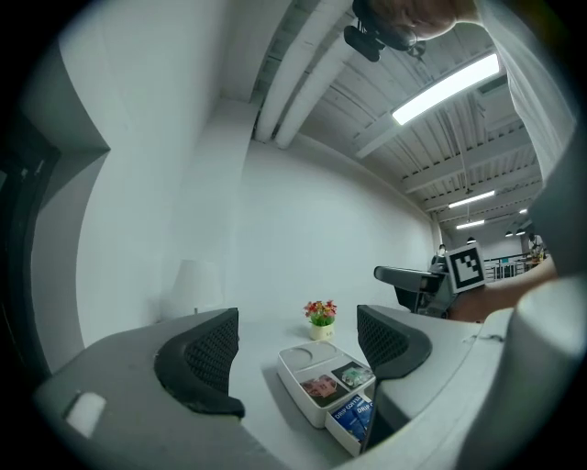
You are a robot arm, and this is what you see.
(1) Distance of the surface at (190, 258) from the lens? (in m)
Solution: 0.700 m.
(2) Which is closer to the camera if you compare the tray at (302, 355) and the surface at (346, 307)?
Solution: The tray at (302, 355).
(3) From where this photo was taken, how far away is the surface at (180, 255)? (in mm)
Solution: 675 mm.
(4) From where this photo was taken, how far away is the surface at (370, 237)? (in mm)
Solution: 1785 mm.
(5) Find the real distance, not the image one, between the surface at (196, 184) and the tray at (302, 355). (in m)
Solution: 1.075 m.
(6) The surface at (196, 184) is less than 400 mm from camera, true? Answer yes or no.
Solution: No.
